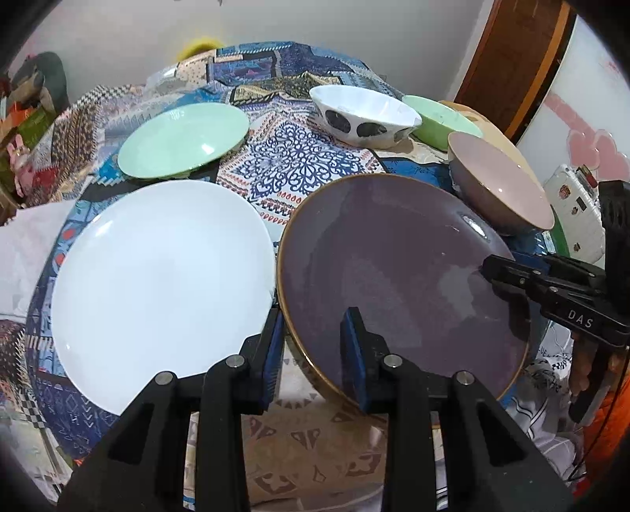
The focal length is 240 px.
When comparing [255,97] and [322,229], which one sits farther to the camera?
[255,97]

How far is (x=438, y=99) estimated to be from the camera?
1.770m

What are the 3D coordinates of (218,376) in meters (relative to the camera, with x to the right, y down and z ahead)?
(-0.032, 0.041, 0.069)

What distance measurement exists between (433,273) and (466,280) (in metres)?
0.032

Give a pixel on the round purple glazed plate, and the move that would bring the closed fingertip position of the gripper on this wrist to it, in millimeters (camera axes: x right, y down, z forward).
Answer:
(398, 272), offset (56, -23, 28)

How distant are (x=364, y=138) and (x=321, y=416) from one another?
0.846 ft

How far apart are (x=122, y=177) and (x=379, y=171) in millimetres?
296

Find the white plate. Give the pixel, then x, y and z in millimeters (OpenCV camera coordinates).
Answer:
(158,288), at (-116, 25, 150)

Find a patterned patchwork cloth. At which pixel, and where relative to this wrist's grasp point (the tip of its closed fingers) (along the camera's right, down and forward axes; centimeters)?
[291,169], offset (-2.2, -11.4, 8.5)

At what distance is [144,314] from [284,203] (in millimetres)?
141

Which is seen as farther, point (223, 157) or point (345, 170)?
point (223, 157)

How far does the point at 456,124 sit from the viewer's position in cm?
33.1

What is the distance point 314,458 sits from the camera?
99mm

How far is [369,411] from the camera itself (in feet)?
0.209

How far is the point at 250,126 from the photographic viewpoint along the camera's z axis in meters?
0.285

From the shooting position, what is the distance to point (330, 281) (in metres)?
0.141

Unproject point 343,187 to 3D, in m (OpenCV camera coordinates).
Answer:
(0.021, -0.050, 0.176)

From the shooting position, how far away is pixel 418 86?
1.597 m

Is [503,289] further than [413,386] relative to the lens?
Yes

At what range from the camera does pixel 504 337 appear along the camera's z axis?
130 millimetres
